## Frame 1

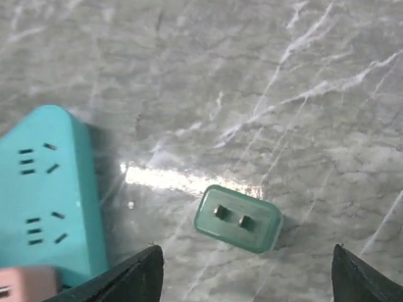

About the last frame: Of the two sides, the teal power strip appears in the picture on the left.
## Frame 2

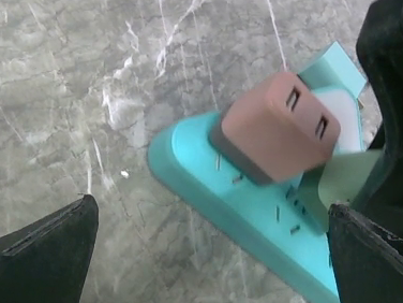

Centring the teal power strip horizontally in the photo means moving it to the left.
